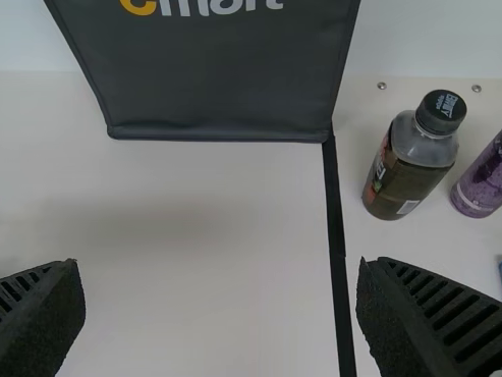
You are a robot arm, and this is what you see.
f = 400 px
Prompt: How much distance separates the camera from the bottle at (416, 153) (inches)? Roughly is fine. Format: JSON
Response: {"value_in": 15}

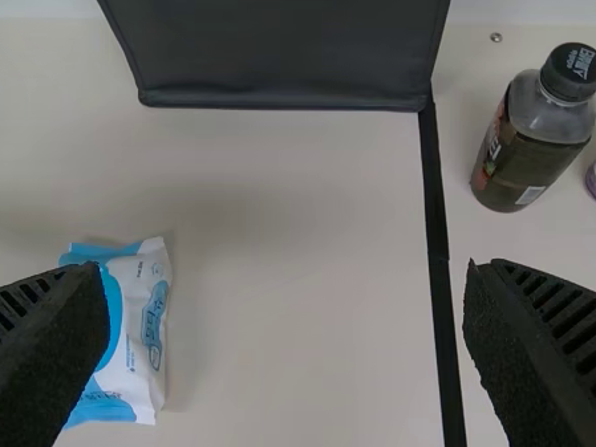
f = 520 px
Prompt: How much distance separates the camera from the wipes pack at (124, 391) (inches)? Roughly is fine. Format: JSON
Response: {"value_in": 15}

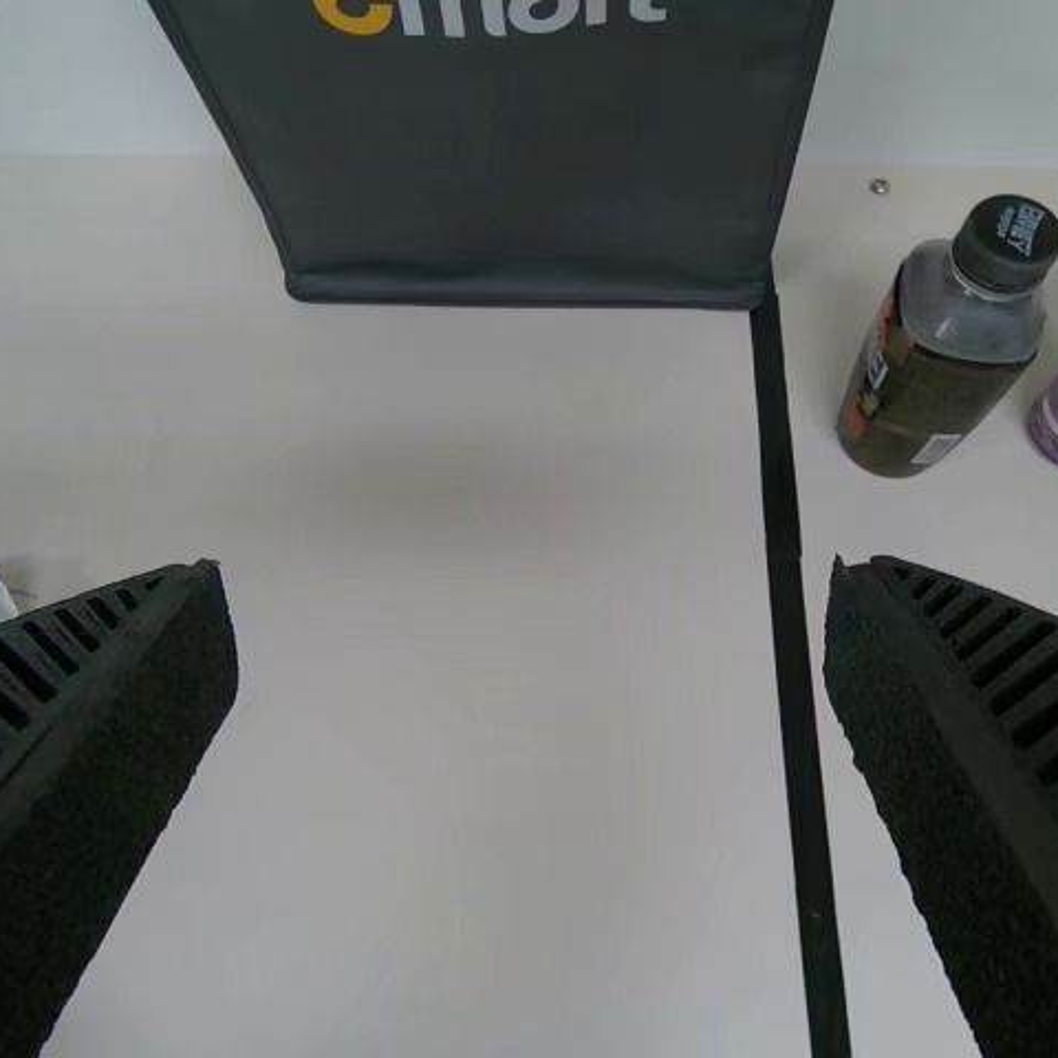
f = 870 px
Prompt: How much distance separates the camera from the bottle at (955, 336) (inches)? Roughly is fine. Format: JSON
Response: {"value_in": 15}

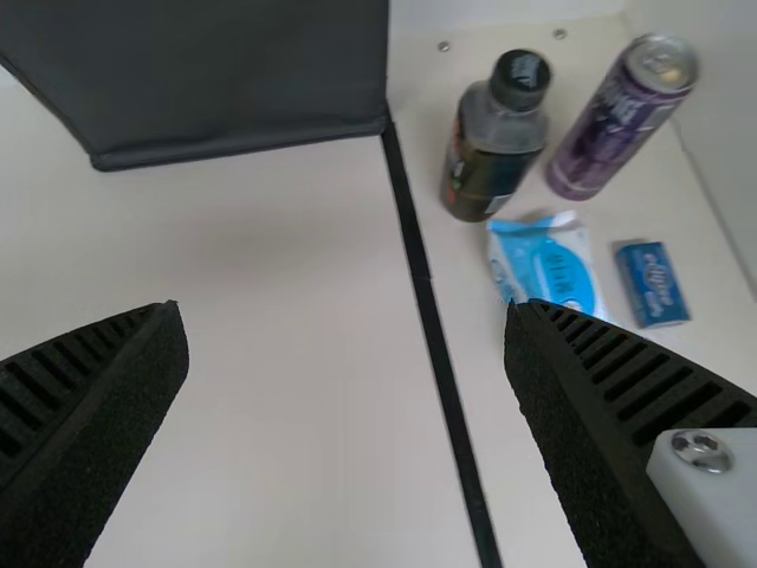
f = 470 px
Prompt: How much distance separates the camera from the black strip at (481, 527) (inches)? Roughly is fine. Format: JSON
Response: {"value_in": 14}

